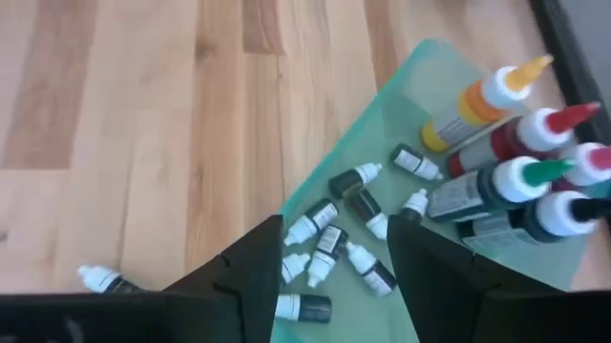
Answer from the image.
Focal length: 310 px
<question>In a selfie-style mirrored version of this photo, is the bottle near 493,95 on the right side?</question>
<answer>No.</answer>
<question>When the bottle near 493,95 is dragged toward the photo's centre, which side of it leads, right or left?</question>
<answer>Left.</answer>
